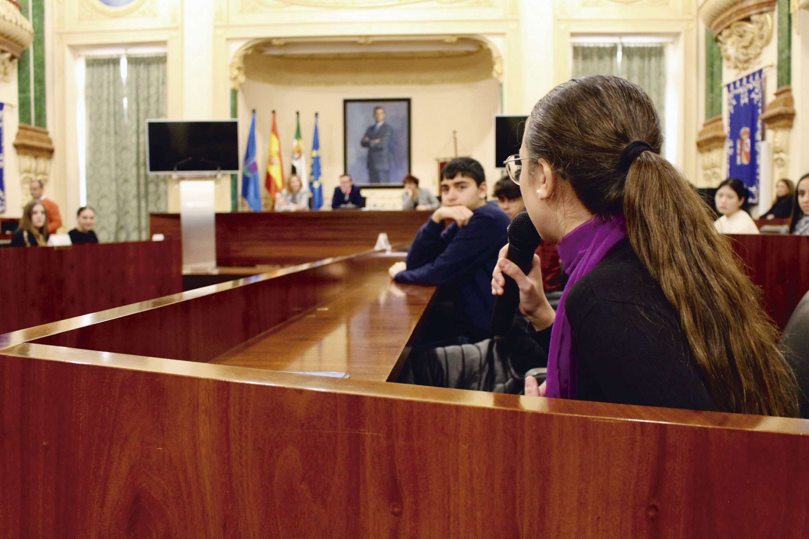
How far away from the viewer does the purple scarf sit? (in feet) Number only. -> 5.6
